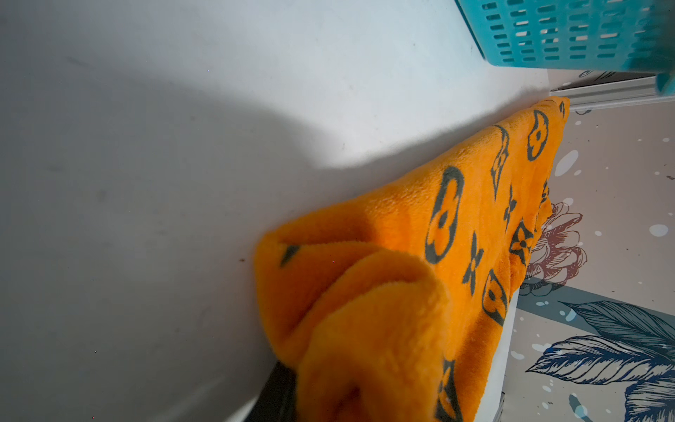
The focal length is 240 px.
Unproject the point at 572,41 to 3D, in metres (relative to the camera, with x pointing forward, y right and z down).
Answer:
(0.149, 0.151, -0.098)

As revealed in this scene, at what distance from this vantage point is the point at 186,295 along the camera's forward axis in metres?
0.067

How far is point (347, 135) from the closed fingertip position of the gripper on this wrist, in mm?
79

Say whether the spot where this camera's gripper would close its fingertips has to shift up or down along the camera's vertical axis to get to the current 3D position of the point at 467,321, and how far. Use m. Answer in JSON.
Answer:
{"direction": "down", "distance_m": 0.045}

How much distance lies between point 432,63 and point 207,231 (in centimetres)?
15.3

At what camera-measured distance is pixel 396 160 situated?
0.421ft

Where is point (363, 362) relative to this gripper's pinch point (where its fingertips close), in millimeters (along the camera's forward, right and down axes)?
(-39, 7, -16)

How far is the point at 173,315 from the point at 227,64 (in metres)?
0.067

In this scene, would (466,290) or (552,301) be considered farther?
(552,301)

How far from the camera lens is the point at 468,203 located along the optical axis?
0.520ft

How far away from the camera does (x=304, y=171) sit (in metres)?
0.087

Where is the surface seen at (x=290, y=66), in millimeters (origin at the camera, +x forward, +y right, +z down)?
(78, -15, -43)

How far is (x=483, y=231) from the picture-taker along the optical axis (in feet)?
0.674

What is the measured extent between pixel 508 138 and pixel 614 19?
0.301ft

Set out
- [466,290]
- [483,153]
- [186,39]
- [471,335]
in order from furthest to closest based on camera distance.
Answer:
1. [471,335]
2. [466,290]
3. [483,153]
4. [186,39]

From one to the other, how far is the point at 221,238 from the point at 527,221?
0.406 m

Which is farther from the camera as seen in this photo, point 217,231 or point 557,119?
point 557,119

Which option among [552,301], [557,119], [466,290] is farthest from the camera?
[552,301]

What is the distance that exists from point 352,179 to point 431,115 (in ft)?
0.275

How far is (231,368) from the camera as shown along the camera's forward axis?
8.0 centimetres

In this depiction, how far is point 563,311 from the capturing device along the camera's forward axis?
57.2 cm

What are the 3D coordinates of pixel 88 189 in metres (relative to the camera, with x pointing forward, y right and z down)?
(0.050, -0.052, -0.003)

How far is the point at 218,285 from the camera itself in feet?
0.240

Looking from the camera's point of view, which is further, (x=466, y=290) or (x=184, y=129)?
(x=466, y=290)

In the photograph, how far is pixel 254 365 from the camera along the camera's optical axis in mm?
86

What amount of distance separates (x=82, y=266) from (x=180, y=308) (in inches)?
0.95

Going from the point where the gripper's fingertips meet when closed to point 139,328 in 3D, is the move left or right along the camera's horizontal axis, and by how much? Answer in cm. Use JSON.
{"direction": "left", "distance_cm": 5.0}
